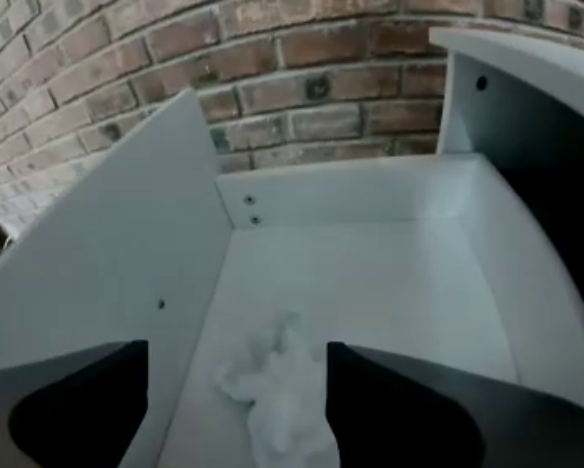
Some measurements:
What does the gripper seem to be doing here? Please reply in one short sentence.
It seems to be picking up or putting down a crumpled, tissue-like item in an open drawer.
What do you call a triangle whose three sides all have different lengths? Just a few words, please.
A scalene triangle
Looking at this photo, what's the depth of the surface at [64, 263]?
around 3.9in
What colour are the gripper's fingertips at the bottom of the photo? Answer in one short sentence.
The gripper's fingertips are black.
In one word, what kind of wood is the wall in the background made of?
Brick
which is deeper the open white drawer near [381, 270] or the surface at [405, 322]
the open white drawer near [381, 270]
